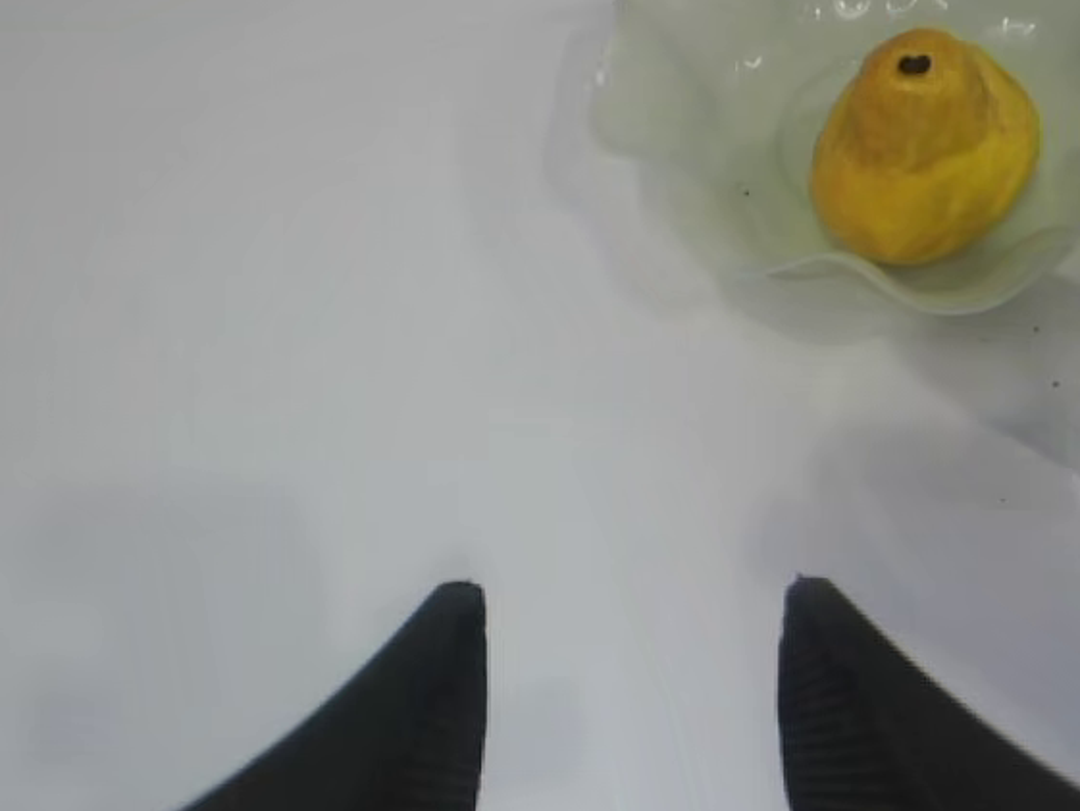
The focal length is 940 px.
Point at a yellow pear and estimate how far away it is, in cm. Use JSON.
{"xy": [926, 151], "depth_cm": 28.9}
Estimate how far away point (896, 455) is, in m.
0.311
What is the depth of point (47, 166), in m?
0.450
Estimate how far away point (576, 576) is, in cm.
31.1
